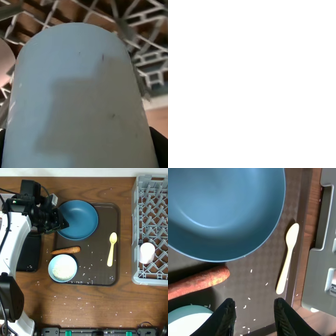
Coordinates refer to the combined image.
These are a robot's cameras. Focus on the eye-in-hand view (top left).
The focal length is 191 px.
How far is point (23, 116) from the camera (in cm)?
7.5
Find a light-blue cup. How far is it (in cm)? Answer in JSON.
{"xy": [75, 88], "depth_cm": 7.4}
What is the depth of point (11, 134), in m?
0.076
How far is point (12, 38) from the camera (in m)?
0.233
